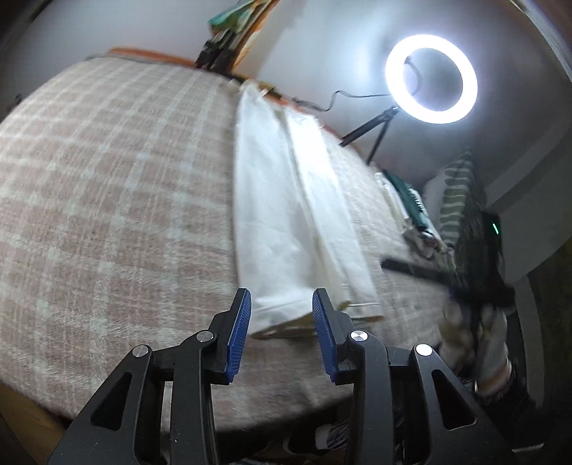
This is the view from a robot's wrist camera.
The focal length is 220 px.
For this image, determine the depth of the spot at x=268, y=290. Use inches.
Around 6.8 inches

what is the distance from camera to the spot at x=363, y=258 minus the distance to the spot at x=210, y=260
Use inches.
Around 5.3 inches

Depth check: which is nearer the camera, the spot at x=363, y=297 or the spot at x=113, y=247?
The spot at x=113, y=247

